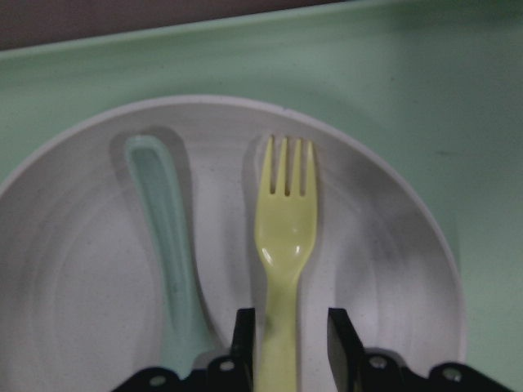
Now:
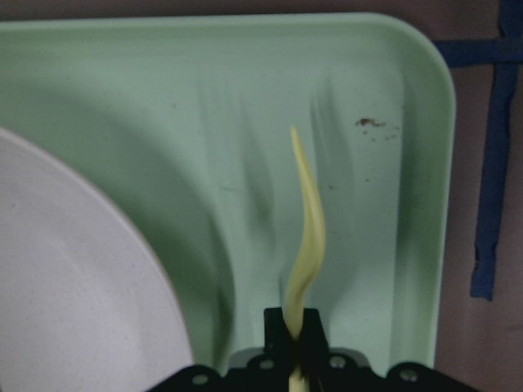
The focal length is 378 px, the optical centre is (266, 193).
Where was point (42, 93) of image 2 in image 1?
[273, 82]
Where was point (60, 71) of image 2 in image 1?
[289, 59]
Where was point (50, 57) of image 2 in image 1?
[280, 47]
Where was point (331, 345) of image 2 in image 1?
on the gripper
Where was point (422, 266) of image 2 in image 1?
out of view
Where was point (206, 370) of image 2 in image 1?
on the gripper
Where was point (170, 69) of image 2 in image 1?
[389, 47]
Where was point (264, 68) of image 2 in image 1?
[473, 36]
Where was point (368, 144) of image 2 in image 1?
out of view
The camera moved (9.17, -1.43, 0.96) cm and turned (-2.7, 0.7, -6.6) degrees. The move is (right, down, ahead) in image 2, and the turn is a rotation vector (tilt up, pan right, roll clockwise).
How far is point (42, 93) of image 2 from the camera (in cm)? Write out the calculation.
Same point in image 1: (273, 82)
Lens distortion: small
Without the rotation = (273, 82) rotated by (2.7, -0.7, 6.6) degrees = (282, 64)
Parallax in x = 282 − 42 = 240 px
Pixels from centre = 282 − 266 = 16 px
Depth = (focal length × move right − pixels from centre × move ahead) ÷ parallax = (378 × 9.17 − 16 × 0.96) ÷ 240 = (3466.26 − 15.36) ÷ 240 = 3450.9 ÷ 240 = 14.4 cm
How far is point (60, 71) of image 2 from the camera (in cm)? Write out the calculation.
Same point in image 1: (289, 59)
Lens distortion: small
Without the rotation = (289, 59) rotated by (2.7, -0.7, 6.6) degrees = (301, 42)
Parallax in x = 301 − 60 = 241 px
Pixels from centre = 301 − 266 = 35 px
Depth = (focal length × move right − pixels from centre × move ahead) ÷ parallax = (378 × 9.17 − 35 × 0.96) ÷ 241 = (3466.26 − 33.6) ÷ 241 = 3432.66 ÷ 241 = 14.2 cm
